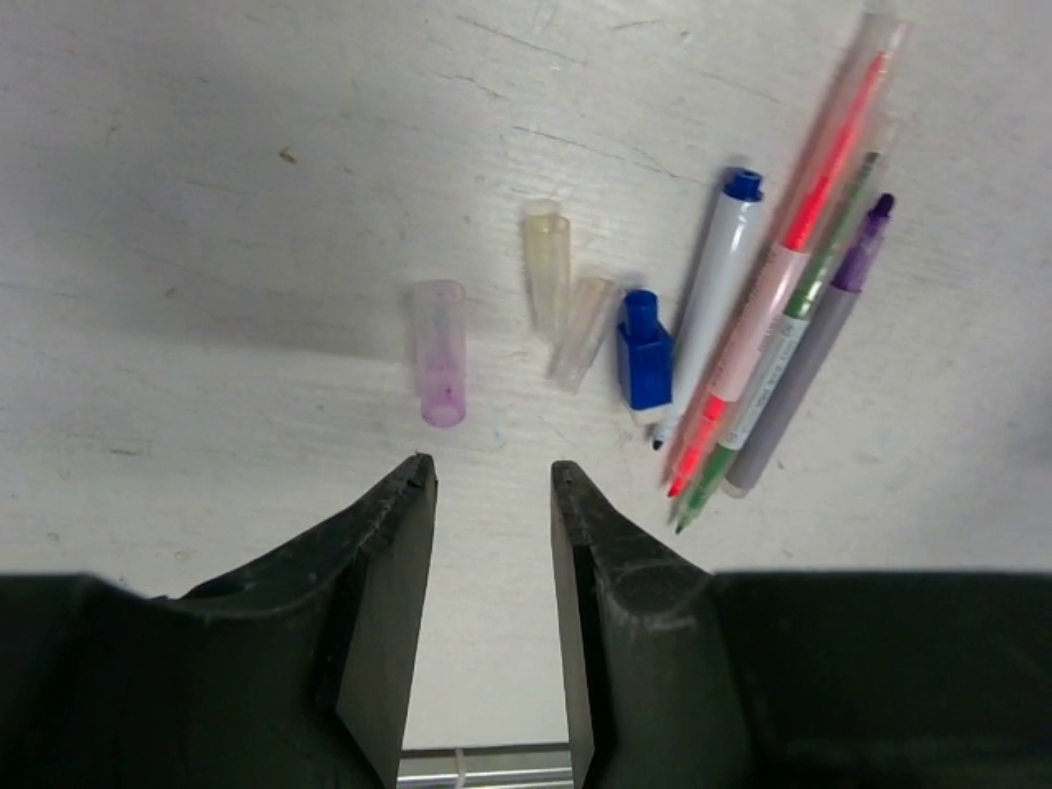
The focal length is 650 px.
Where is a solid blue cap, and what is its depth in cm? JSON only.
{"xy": [645, 350], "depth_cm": 17.0}
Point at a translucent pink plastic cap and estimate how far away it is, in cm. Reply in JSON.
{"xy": [438, 350], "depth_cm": 17.3}
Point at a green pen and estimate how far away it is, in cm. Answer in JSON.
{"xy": [796, 314], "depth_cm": 17.8}
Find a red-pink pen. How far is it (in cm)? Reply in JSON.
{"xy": [784, 263], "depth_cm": 16.7}
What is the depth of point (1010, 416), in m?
0.239
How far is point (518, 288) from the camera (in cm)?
16.5
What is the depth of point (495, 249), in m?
0.157
